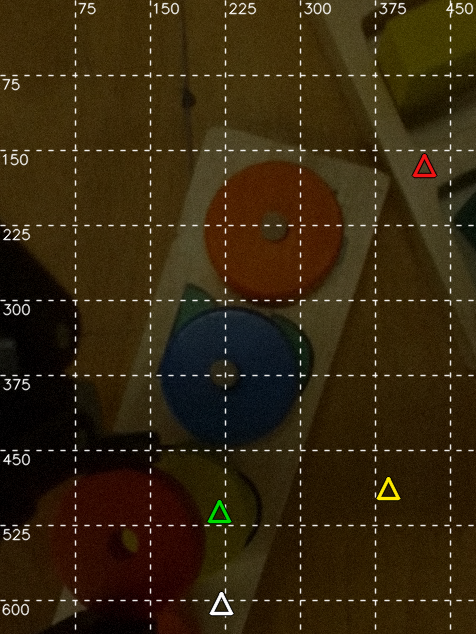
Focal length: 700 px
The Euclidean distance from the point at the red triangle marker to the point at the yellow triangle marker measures 0.09 meters.
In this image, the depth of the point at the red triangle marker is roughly 0.20 meters.
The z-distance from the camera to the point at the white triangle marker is 0.20 meters.
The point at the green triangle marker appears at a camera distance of 0.18 meters.
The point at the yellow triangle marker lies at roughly 0.20 meters from the camera.
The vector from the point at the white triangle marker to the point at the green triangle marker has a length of 0.03 meters.
